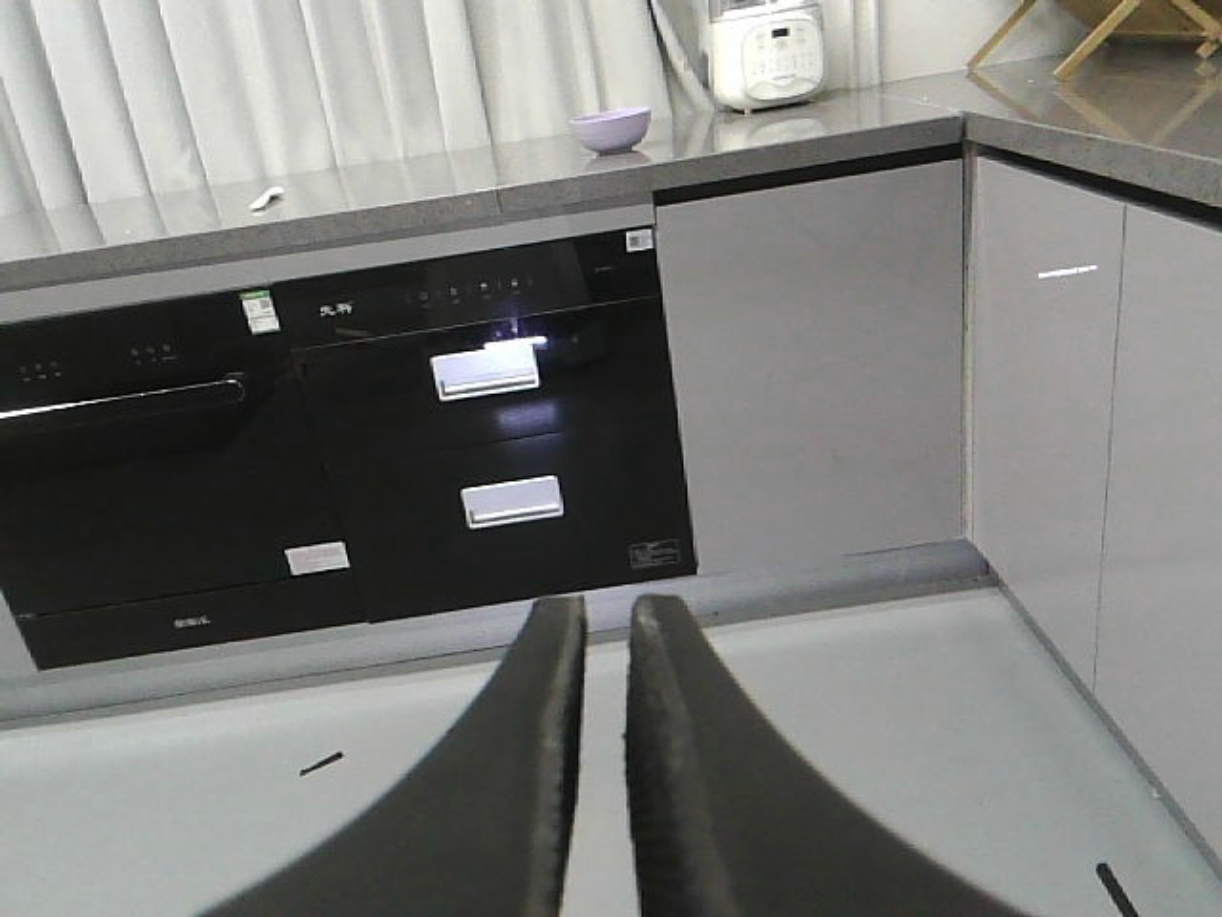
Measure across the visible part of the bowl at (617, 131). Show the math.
Actual size ≈ 10.9 cm
Opposite edges: (579, 138), (647, 127)
Apparent size = sqrt((647 - 579)^2 + (138 - 127)^2) = 69 px
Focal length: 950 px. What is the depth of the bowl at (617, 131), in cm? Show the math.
Depth = focal length * actual size / apparent size = 950 * 10.9 / 69 = 150.1 cm
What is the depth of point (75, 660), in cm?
167.6
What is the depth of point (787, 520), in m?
1.621
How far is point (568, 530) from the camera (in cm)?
161.4
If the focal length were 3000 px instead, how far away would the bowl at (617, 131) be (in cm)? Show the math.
Depth = focal length * actual size / apparent size = 3000 * 10.9 / 69 = 473.9 cm
